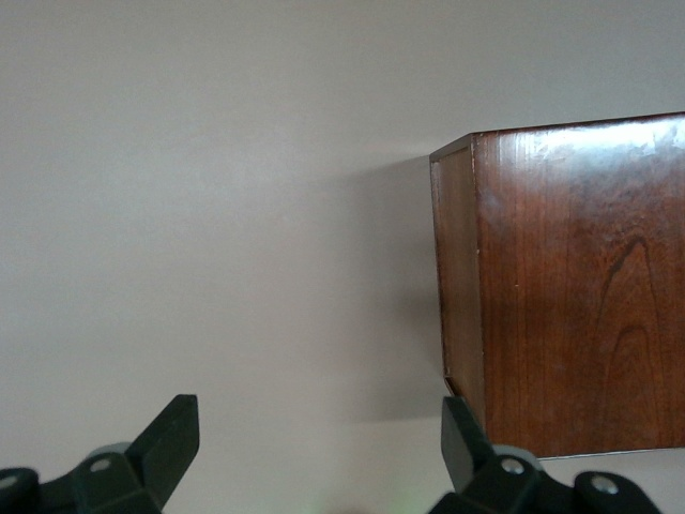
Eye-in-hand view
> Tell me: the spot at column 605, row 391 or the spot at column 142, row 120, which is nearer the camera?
The spot at column 605, row 391.
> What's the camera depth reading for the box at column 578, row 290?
Approximately 16.1 inches.
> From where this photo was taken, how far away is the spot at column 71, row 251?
Approximately 24.5 inches.
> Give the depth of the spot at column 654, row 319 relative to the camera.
Approximately 16.2 inches.
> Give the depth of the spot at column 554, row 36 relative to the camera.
Approximately 22.5 inches.
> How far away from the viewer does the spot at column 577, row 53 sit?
Approximately 22.6 inches.
